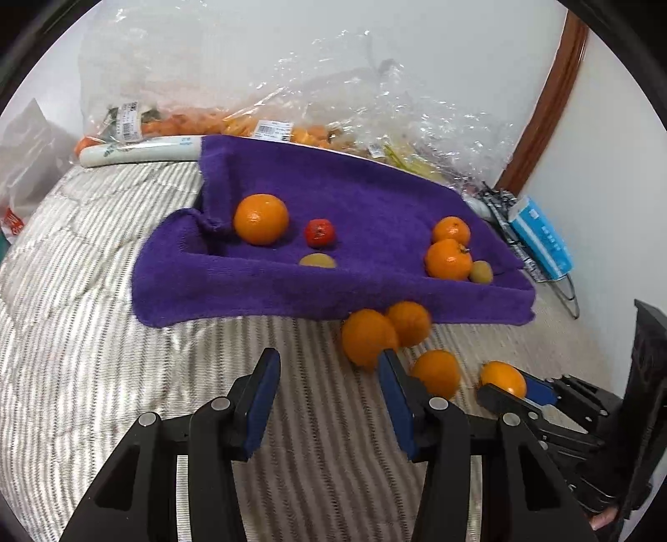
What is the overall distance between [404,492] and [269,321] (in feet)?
0.432

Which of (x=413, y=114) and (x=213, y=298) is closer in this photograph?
(x=213, y=298)

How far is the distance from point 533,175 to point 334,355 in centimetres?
76.5

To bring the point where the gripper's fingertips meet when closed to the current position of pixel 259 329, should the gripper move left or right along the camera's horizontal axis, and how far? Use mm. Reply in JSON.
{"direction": "left", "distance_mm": 42}

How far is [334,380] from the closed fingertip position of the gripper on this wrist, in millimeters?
22

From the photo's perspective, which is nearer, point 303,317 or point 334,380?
point 334,380

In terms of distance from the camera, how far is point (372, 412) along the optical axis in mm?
135

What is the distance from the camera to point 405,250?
0.797ft

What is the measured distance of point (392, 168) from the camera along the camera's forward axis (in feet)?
1.011

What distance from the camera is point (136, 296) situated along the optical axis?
0.117 meters

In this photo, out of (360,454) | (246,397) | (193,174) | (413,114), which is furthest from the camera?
(413,114)

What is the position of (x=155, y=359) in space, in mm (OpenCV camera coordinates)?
(-97, 39, 115)

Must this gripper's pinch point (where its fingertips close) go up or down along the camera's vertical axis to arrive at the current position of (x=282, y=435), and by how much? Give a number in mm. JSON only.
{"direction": "down", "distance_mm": 39}

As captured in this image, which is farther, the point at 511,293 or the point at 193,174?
the point at 193,174

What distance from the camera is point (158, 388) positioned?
0.106 m

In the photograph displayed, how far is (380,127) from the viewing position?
0.343m

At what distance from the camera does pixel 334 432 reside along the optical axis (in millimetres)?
122

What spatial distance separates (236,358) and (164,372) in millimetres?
43

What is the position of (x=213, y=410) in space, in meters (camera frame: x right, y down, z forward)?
(-0.038, 0.039, 0.070)

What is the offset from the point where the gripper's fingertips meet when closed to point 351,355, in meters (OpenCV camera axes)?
(0.013, 0.003, 0.012)

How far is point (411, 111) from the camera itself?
34.0cm

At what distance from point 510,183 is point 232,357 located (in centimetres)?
80.3

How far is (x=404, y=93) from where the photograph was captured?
332mm

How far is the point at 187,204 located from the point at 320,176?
0.508 feet

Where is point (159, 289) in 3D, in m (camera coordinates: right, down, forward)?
(-0.094, 0.000, 0.119)

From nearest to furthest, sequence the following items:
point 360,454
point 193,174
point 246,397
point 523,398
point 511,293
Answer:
point 246,397
point 360,454
point 523,398
point 511,293
point 193,174

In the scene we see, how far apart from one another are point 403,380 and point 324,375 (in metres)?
0.063
